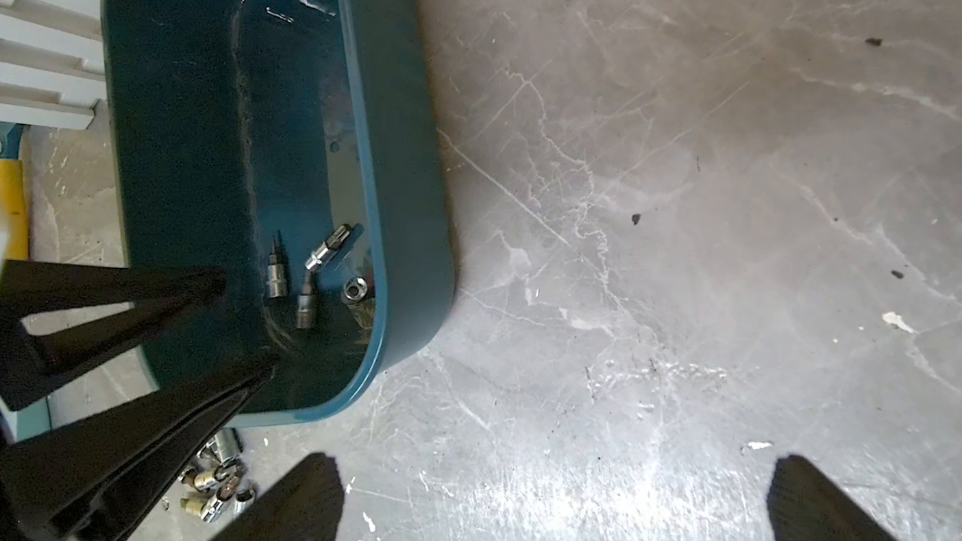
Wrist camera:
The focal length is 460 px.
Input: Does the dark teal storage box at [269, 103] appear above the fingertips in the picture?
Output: yes
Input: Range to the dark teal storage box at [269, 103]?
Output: 28.7 cm
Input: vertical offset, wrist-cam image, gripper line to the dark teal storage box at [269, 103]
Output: up: 1.7 cm
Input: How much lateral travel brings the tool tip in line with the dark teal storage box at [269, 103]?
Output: left: 17.3 cm
